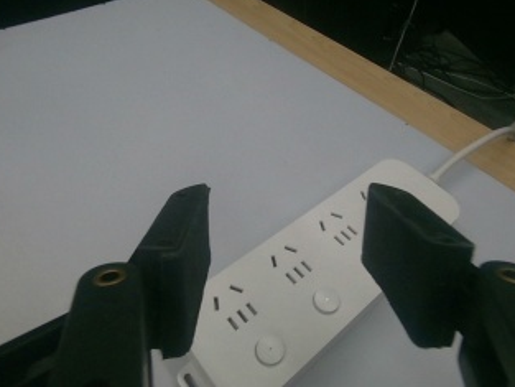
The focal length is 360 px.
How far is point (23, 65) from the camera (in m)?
0.373
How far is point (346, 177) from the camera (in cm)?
30.0
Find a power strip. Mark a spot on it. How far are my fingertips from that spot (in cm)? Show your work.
Where the fingertips would meet: at (276, 210), depth ≈ 11.2 cm
Power strip: at (311, 280), depth ≈ 20.3 cm
Ahead = object depth - fingertip depth = 20.3 - 11.2 = 9.1 cm
Right of the fingertips ≈ 2.7 cm
Down from the fingertips ≈ 4.6 cm
Total distance = sqrt(ahead^2 + right^2 + down^2) = sqrt(9.1^2 + 2.7^2 + 4.6^2) = 10.5 cm
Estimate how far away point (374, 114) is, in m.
0.355
